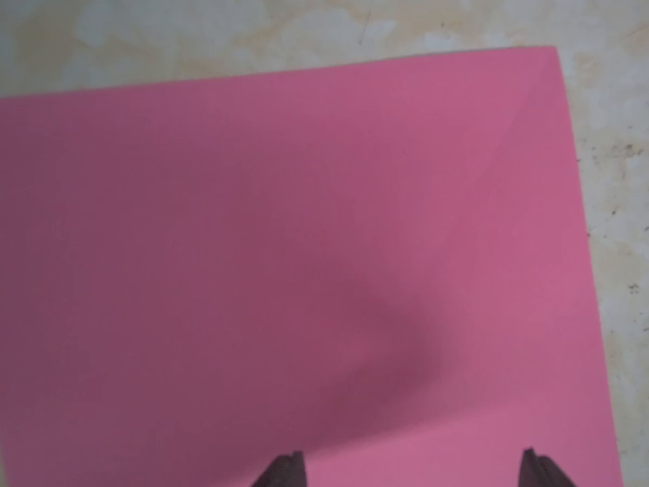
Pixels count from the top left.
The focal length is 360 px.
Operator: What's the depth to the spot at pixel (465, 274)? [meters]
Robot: approx. 0.115 meters
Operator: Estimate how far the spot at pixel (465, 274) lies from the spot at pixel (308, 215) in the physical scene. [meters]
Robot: approx. 0.055 meters
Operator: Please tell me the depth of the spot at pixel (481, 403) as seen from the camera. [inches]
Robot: approx. 4.5 inches
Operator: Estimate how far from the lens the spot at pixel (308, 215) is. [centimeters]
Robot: approx. 11.4 centimeters
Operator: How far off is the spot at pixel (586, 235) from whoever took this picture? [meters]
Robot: approx. 0.117 meters
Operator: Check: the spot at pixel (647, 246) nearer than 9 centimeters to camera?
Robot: no
